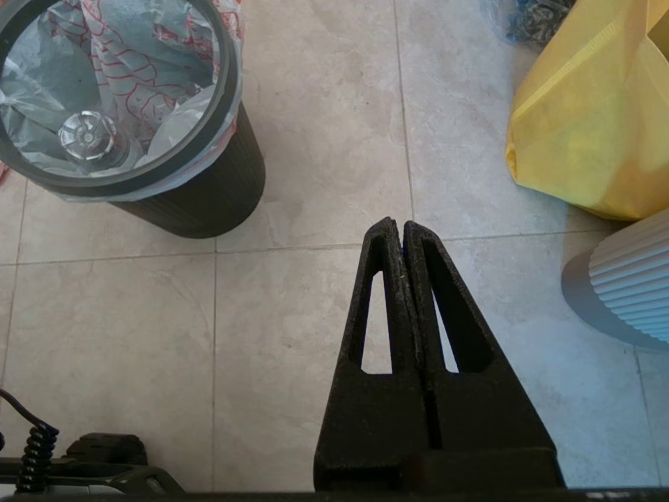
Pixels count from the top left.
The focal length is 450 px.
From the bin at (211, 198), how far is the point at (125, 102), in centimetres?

15.7

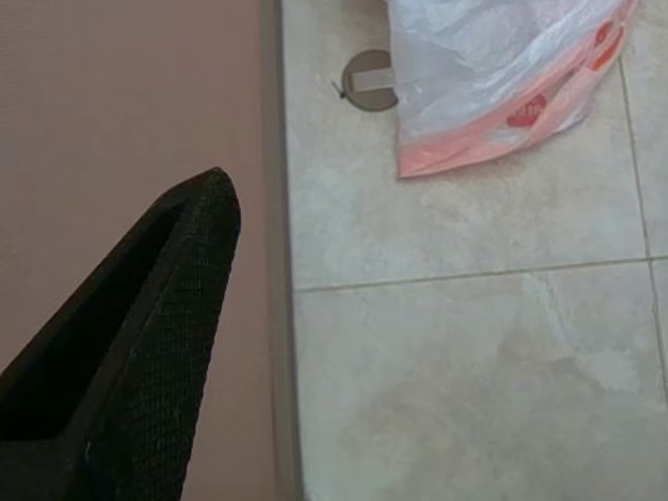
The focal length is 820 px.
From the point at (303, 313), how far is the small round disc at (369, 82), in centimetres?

20.7

